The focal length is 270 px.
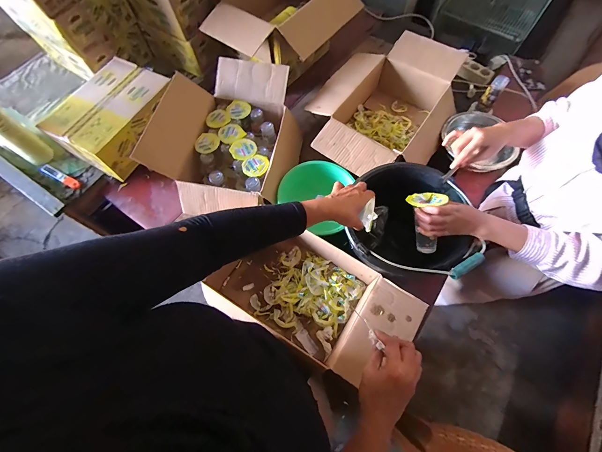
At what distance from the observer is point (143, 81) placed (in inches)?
34.07

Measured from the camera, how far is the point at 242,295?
2.434 feet

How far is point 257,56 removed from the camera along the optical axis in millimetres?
865

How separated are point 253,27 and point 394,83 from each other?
1.753 ft

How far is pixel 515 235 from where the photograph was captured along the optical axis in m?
0.52

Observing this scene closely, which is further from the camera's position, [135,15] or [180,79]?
[135,15]

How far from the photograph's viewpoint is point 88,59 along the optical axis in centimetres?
92.9

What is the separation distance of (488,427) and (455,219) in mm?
1177

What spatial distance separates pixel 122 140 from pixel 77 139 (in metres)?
0.12

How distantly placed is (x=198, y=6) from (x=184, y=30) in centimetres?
8.6

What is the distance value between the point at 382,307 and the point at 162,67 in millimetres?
1194

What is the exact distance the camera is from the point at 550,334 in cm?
129.0

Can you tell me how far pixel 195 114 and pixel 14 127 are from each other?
1.663 ft

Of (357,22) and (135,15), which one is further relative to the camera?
(357,22)

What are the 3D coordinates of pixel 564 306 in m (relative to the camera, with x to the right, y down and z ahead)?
(1.252, 0.382, 1.304)

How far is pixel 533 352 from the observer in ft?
4.31

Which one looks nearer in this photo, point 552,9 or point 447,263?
point 447,263

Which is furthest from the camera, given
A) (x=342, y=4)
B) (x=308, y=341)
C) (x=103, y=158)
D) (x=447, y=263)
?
(x=342, y=4)

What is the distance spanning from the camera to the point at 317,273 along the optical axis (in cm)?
74.1

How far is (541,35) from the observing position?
1.19m

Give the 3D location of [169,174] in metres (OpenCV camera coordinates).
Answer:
(-0.364, -0.143, 0.763)

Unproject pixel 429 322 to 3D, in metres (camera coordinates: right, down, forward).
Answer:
(0.647, 0.486, 1.384)

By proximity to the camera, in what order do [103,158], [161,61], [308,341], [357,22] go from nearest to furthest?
[308,341]
[103,158]
[161,61]
[357,22]
